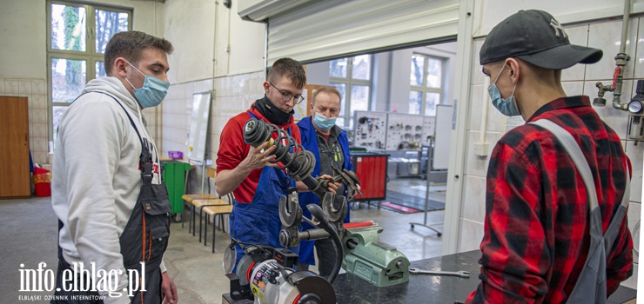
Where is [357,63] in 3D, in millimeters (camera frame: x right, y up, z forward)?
(810, 2031, 9219)

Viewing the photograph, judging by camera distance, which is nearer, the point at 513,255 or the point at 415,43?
the point at 513,255

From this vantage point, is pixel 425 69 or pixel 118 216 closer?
pixel 118 216

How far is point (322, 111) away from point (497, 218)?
1722mm

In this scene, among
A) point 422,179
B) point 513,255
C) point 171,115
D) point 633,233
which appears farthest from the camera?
point 422,179

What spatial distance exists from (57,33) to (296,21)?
563 centimetres

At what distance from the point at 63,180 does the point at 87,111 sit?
0.78 ft

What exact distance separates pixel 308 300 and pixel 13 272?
11.9ft

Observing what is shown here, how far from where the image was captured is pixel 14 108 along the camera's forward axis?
6121 mm

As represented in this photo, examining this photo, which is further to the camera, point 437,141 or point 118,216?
point 437,141

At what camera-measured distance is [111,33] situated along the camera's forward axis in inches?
296

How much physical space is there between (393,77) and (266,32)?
5728mm

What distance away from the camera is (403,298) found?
4.61 feet

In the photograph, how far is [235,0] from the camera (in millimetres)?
4738

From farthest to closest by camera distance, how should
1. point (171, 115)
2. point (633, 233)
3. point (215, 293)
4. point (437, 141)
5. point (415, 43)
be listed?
1. point (171, 115)
2. point (437, 141)
3. point (215, 293)
4. point (415, 43)
5. point (633, 233)

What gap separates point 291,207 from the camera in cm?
124

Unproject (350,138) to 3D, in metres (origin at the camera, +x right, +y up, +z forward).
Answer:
(0.55, 0.26, 7.79)

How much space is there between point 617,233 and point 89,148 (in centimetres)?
137

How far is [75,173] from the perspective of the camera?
3.67 feet

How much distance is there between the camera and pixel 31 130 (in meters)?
6.91

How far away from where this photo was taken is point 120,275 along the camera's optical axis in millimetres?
1153

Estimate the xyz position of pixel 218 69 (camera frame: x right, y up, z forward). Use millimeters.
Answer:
(-1352, 1080, 5211)

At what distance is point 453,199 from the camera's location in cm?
239
